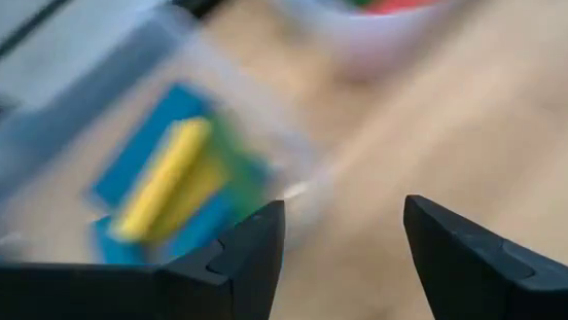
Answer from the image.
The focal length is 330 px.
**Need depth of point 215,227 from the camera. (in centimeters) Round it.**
19 cm or so.

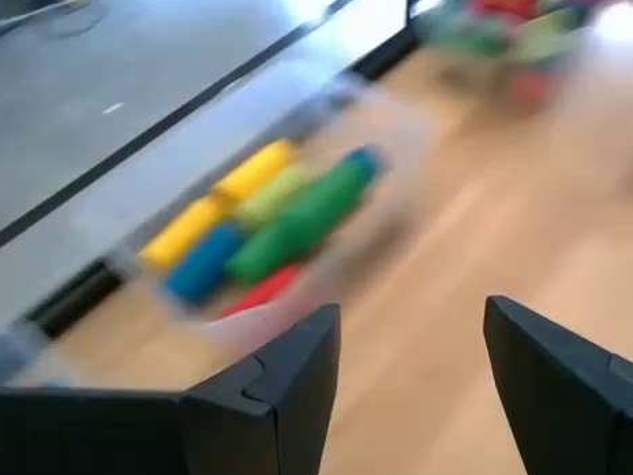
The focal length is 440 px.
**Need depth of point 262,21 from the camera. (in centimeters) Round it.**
223 cm or so.

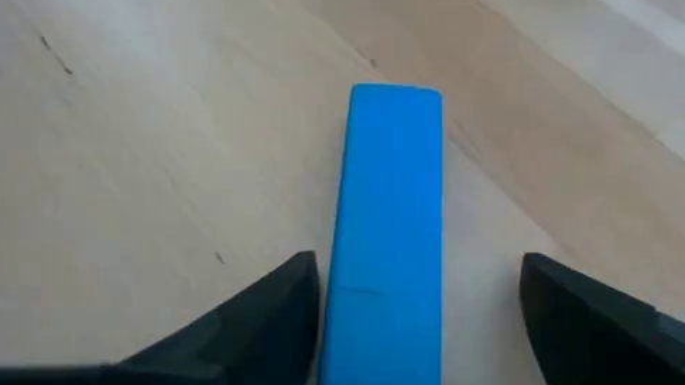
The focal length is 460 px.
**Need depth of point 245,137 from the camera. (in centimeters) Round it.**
13 cm or so.

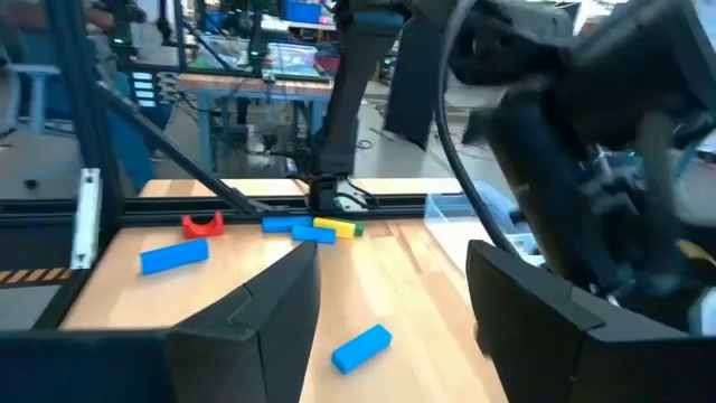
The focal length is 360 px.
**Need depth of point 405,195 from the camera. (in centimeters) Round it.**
79 cm or so.

